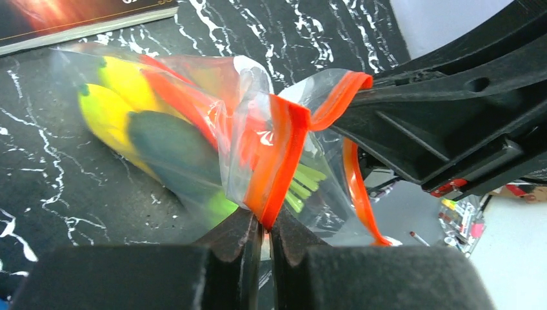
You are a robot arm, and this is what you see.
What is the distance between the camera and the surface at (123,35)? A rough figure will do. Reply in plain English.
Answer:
The surface at (123,35) appears at a camera distance of 32 cm.
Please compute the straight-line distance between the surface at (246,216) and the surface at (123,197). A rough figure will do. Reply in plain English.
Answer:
The straight-line distance between the surface at (246,216) and the surface at (123,197) is 29 cm.
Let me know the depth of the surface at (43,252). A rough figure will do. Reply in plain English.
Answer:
In camera coordinates, the surface at (43,252) has a depth of 29 cm.
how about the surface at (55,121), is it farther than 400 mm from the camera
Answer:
no
